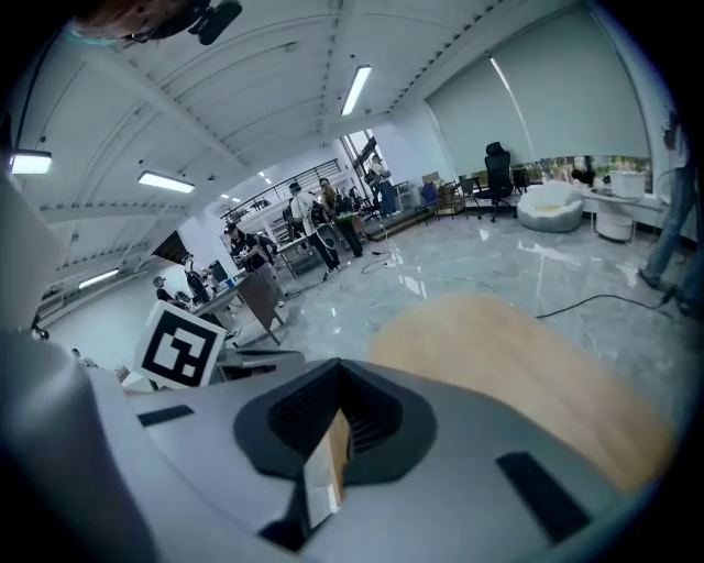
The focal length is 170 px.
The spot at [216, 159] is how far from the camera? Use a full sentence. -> The depth of the spot at [216, 159] is 207.1 centimeters.
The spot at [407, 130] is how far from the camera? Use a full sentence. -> The depth of the spot at [407, 130] is 298.7 centimeters.
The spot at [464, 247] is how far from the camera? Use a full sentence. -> The depth of the spot at [464, 247] is 168.1 centimeters.
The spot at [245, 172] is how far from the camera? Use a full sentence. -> The depth of the spot at [245, 172] is 293.4 centimeters.
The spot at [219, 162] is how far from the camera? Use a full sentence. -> The depth of the spot at [219, 162] is 219.2 centimeters.
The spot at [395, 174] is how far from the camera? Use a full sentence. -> The depth of the spot at [395, 174] is 435.5 centimeters.
